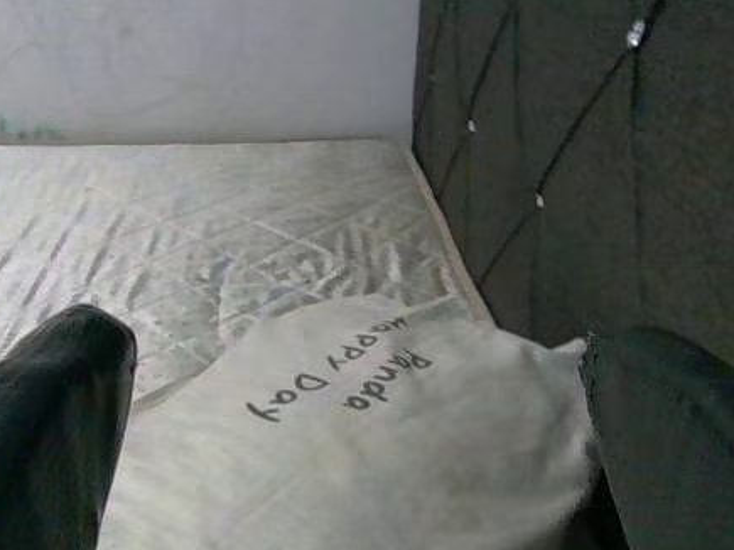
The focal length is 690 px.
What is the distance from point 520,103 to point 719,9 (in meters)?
0.320

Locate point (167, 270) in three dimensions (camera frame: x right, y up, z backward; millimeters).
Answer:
(-266, 6, -894)

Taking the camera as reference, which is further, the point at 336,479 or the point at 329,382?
the point at 329,382

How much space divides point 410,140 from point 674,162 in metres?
0.902

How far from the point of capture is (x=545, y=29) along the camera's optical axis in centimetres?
64.9

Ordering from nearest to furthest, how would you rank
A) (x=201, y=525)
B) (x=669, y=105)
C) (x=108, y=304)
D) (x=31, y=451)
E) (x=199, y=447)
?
1. (x=31, y=451)
2. (x=201, y=525)
3. (x=199, y=447)
4. (x=669, y=105)
5. (x=108, y=304)

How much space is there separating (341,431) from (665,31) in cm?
32.1

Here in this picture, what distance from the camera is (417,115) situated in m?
1.257

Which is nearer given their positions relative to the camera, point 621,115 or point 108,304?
point 621,115

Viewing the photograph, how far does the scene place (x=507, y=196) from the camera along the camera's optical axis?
0.761 m

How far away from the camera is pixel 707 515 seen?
0.077m

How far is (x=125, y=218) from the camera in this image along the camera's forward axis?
1.024 meters

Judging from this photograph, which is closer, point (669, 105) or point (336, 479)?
point (336, 479)

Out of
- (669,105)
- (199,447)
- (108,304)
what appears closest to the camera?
(199,447)

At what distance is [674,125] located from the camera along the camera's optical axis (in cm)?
44.7

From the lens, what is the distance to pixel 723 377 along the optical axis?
0.273 ft

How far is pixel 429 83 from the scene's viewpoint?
1153 millimetres

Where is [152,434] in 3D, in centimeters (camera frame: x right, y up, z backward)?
(-13.8, -10.3, -42.6)

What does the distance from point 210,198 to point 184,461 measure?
0.757 metres

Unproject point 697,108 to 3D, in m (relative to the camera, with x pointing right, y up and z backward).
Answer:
(0.191, 0.096, -0.424)

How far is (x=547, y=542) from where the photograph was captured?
410 mm

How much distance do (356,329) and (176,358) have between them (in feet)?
0.965

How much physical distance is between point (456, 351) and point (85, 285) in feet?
1.832
